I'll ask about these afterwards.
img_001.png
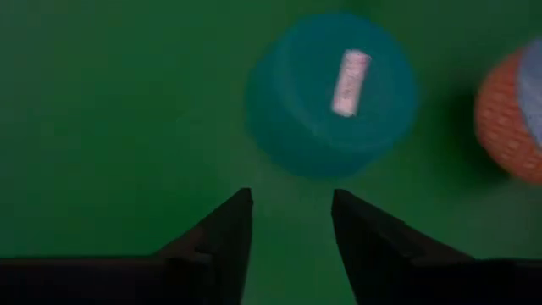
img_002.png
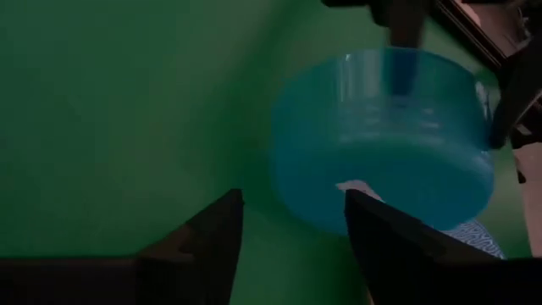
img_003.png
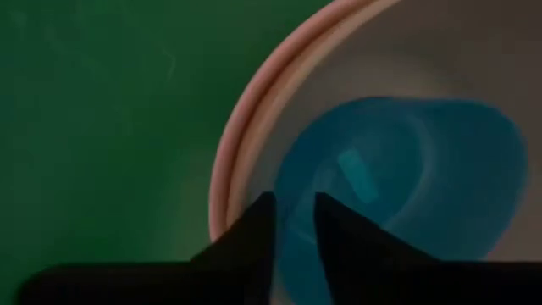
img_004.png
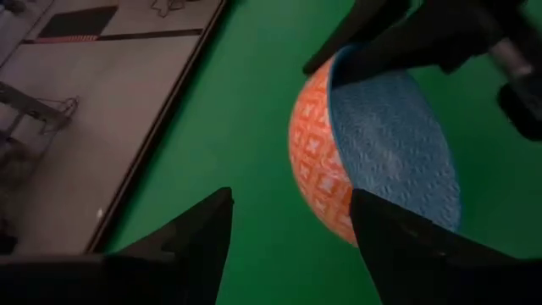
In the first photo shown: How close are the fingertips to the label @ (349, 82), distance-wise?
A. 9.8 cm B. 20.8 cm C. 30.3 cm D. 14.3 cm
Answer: A
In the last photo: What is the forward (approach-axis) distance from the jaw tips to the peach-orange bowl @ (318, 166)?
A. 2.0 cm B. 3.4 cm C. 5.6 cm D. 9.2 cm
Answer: A
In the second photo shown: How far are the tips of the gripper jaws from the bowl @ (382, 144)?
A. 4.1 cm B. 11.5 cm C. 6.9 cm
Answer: A
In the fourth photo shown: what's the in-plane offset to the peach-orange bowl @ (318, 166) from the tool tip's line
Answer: 1.0 cm right and 0.8 cm up
